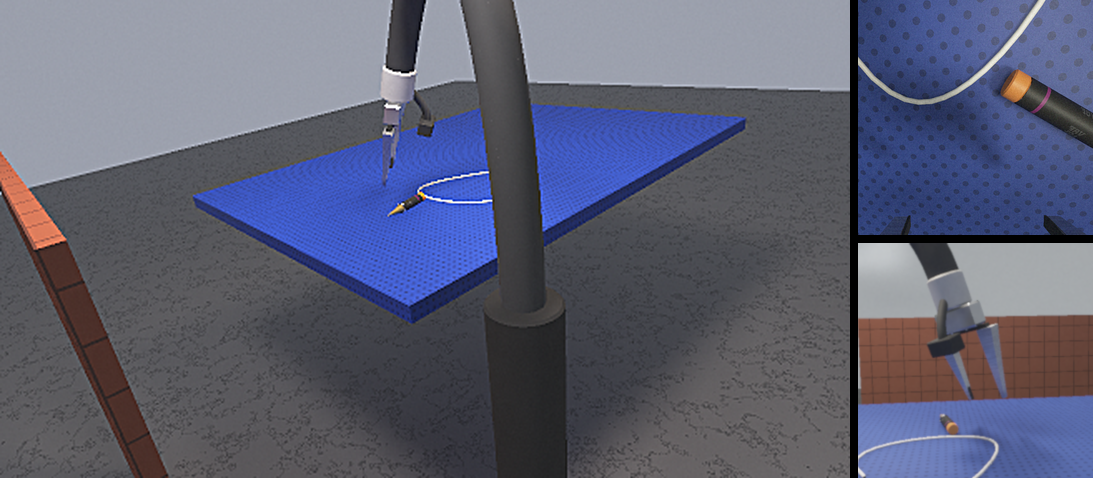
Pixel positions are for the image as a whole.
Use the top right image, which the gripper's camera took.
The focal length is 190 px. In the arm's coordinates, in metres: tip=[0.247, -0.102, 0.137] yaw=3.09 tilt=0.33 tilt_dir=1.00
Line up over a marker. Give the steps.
Marker: pixel (1068, 116)
Spot straight below the gripper: (979, 166)
Offset right in the image ≈ 0.046 m
Offset up in the image ≈ 0.046 m
Image right, in the arm's axes = (cos(yaw), sin(yaw)) = (cos(3.09), sin(3.09)) = (-0.999, 0.052)
Image up, in the arm's axes = (-sin(yaw), cos(yaw)) = (-0.052, -0.999)
Move = offset right × image right + offset up × image up = 0.046 × (-0.999, 0.052) + 0.046 × (-0.052, -0.999) = (-0.048, -0.044) m
Target = tip + move = (0.247, -0.102) + (-0.048, -0.044) = (0.199, -0.146) m
Length of the move = √((-0.048)² + (-0.044)²) = 0.065 m
Lined up to begin with (within 0.02 m)? 0.065 ≥ 0.02, so no
